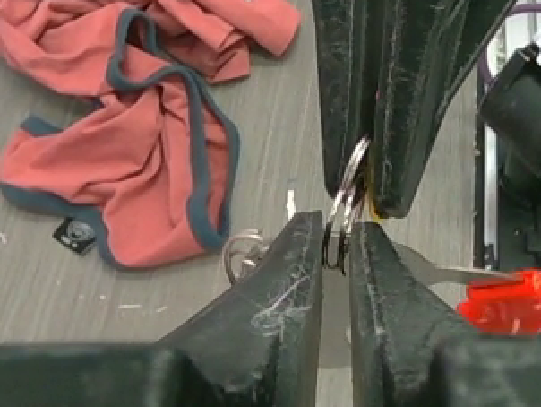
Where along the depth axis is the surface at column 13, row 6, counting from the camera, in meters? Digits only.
0.657

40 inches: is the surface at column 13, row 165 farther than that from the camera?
No.

